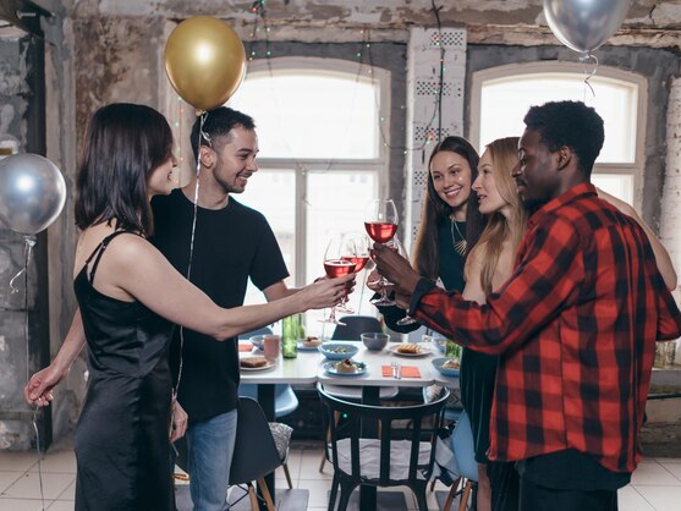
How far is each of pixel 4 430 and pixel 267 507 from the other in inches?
79.4

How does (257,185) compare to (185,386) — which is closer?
(185,386)

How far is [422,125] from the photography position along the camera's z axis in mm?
4143

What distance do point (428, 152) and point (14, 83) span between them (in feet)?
8.48

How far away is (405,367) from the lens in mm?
3217

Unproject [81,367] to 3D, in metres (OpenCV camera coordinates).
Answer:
(-1.70, 0.74, 4.15)

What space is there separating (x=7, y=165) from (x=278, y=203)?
7.81 feet

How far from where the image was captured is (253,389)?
3.65m

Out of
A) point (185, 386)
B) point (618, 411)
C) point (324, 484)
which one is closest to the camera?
point (618, 411)

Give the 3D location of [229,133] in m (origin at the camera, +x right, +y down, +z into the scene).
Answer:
(-0.40, -0.44, 2.29)

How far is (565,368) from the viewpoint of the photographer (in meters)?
1.48

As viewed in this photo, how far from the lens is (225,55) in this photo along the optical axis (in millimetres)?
2066

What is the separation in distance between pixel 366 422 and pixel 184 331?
154cm

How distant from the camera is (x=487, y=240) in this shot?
7.29 feet

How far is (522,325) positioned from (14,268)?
11.2 ft

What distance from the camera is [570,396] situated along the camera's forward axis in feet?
4.82

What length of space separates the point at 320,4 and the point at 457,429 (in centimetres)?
274

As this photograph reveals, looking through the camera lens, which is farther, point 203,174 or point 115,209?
point 203,174

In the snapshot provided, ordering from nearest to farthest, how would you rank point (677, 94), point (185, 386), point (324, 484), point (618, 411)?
point (618, 411)
point (185, 386)
point (324, 484)
point (677, 94)

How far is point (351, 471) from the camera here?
265 centimetres

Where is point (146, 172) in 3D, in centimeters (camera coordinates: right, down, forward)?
(-52, -22, 168)

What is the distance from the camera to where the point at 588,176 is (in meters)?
1.55

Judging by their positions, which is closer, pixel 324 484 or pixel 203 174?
pixel 203 174
